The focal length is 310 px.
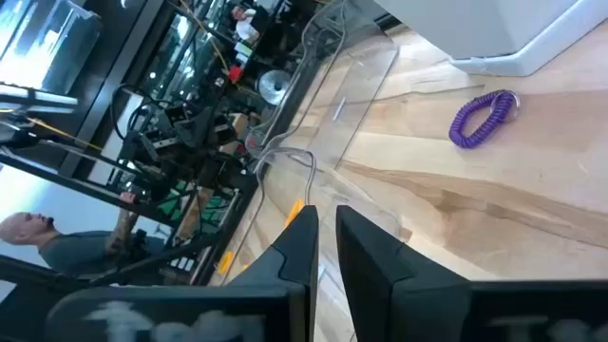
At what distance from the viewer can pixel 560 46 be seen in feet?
0.705

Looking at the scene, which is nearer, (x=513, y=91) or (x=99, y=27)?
(x=513, y=91)

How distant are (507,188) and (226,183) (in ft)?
2.012

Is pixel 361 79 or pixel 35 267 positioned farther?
pixel 35 267

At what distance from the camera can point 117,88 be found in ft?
11.153

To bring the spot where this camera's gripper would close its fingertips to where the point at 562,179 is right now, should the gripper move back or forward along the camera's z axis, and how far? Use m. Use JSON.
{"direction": "forward", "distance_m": 0.073}

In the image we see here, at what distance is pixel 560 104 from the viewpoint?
20.2 centimetres

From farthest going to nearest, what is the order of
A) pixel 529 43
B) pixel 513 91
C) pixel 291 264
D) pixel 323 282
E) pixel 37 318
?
pixel 37 318, pixel 323 282, pixel 513 91, pixel 529 43, pixel 291 264

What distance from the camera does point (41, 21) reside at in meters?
3.016

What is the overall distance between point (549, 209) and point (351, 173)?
0.235 metres

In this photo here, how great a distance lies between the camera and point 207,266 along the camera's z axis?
74.8cm

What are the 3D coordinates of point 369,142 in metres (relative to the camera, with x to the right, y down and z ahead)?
(0.085, -0.036, 0.394)

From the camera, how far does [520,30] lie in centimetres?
21.0

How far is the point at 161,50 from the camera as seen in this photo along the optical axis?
325.2cm

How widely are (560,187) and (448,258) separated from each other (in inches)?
3.30

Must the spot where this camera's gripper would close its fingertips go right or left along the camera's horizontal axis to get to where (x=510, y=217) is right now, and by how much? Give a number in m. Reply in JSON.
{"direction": "right", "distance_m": 0.125}

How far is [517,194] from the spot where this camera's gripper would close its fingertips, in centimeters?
16.1

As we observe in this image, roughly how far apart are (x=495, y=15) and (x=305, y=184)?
356mm

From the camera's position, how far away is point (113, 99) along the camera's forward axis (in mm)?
3420

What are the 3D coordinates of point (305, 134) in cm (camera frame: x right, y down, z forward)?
(0.7, -7.5, 62.9)

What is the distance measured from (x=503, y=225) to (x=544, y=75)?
0.115 meters

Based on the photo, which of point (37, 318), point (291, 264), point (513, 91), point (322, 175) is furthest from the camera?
point (37, 318)

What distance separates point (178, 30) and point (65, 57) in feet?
3.940

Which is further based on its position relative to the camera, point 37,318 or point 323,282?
point 37,318

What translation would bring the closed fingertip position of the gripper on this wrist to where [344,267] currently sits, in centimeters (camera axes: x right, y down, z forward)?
(0.2, 1.0, -1.6)

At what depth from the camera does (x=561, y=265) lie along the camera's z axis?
165mm

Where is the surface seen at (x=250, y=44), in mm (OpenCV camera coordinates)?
(-518, -1271, 3091)
